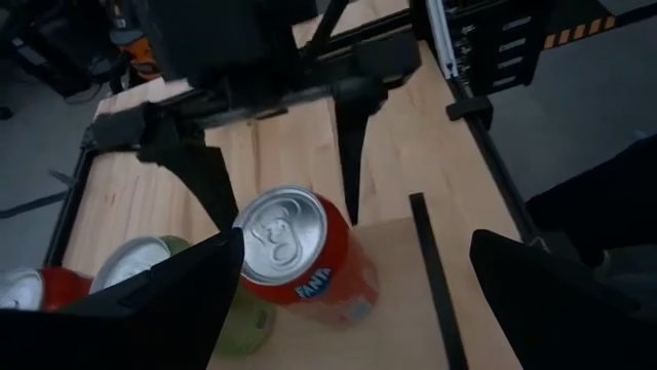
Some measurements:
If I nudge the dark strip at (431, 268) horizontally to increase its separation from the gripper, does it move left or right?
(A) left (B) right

(B)

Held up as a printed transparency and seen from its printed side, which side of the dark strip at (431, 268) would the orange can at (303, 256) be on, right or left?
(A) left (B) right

(A)

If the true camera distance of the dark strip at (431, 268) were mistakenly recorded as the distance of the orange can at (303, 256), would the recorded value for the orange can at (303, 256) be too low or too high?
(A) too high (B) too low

(A)

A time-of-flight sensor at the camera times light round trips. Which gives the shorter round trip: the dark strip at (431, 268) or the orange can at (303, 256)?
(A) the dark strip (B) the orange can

(B)

